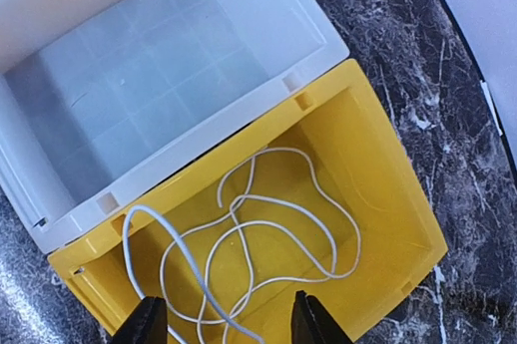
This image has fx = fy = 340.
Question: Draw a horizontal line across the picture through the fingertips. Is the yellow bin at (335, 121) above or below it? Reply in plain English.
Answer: In the picture, the yellow bin at (335, 121) is above the fingertips.

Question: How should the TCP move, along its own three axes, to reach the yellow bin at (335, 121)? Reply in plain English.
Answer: The gripper should go 2.2 inches right, 0.8 inches up and 3.9 inches forward.

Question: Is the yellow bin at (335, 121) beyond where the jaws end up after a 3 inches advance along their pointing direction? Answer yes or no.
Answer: Yes.

